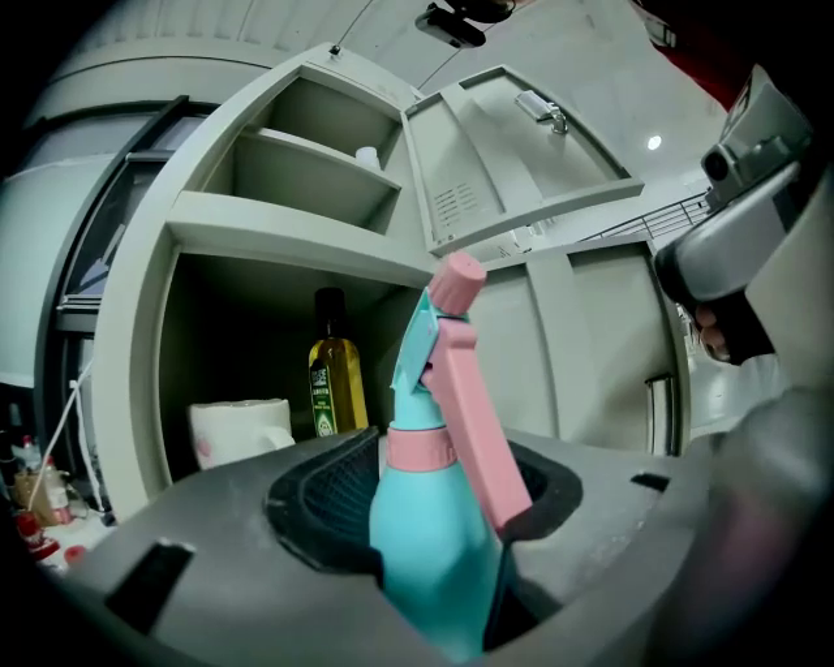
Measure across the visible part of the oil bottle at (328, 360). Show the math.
Physical size ≈ 5.3 cm
Endpoints: (309, 363), (358, 357)
Apparent size = sqrt((358 - 309)^2 + (363 - 357)^2) = 49 px
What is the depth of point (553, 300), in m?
0.166
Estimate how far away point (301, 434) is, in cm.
40.4
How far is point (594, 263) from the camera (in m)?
0.161
